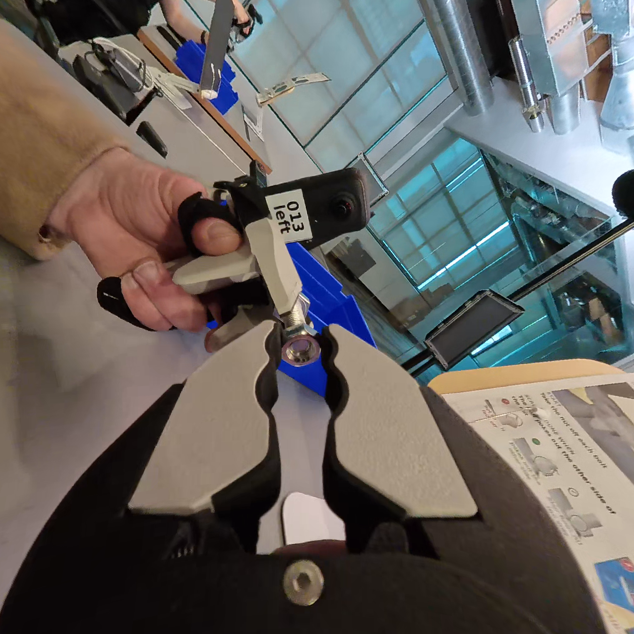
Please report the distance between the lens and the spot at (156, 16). 230.3 cm
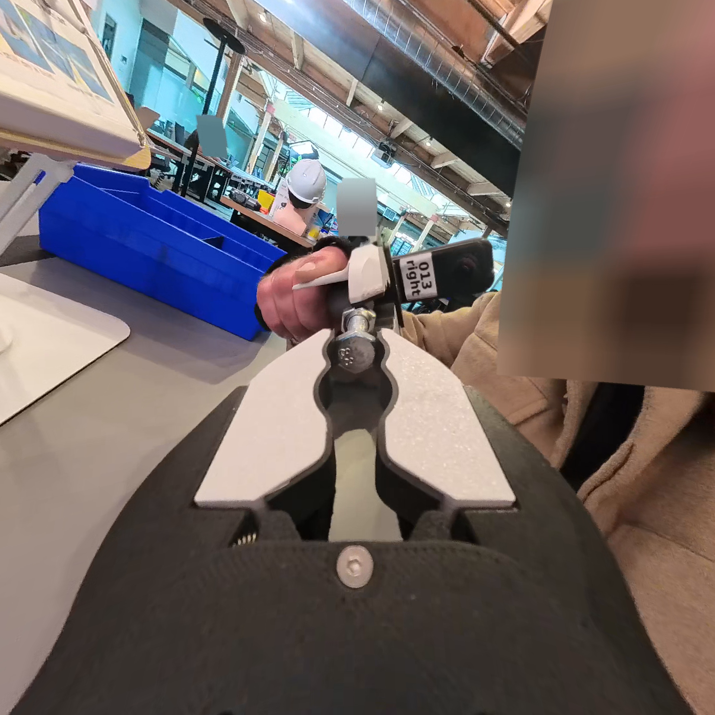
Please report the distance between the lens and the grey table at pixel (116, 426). 22.2 cm
